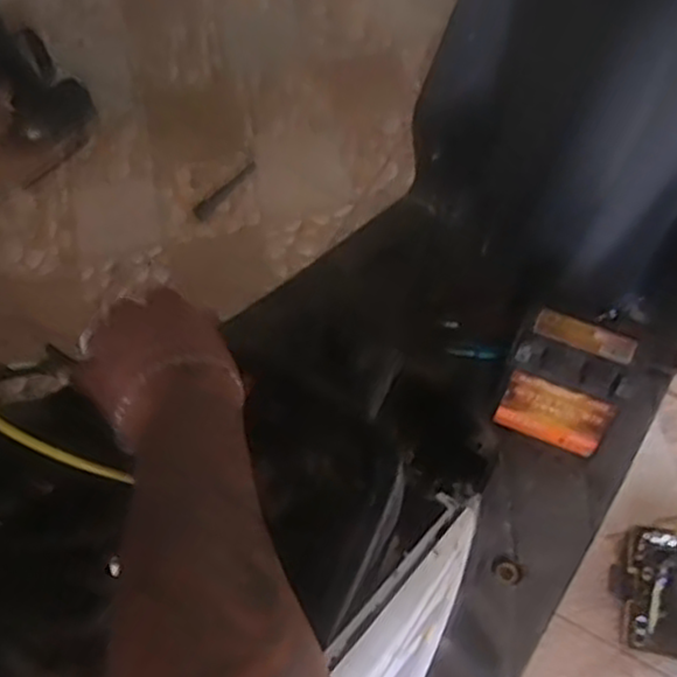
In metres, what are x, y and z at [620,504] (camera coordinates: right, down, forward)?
(0.348, 0.206, 1.002)

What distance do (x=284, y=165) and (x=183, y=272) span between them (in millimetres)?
233

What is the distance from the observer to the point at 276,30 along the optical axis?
1375 millimetres

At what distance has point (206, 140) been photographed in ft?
4.128

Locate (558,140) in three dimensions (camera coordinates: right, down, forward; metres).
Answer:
(0.210, -0.187, 0.811)

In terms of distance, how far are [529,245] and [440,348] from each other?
0.151 metres

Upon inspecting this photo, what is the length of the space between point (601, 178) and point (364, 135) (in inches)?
21.69

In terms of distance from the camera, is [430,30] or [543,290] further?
[430,30]

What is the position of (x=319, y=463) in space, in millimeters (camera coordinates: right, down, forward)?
(-13, 84, 532)

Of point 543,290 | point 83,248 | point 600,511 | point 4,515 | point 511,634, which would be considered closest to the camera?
point 4,515

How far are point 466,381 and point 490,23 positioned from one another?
1.066 ft

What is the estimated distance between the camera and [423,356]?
2.687ft

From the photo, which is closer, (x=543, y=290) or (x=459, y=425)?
(x=459, y=425)

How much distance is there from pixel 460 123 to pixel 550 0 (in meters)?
0.138

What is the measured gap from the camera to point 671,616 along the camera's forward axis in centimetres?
92.0

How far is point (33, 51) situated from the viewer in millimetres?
1301

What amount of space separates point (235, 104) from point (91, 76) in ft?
0.776

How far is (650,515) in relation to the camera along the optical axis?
1001 millimetres

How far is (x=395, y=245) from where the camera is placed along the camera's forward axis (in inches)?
35.41

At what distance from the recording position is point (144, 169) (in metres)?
1.238

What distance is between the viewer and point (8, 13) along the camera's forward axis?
1436mm

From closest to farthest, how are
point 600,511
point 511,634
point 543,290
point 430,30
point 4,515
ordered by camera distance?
1. point 4,515
2. point 511,634
3. point 600,511
4. point 543,290
5. point 430,30

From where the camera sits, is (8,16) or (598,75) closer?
(598,75)
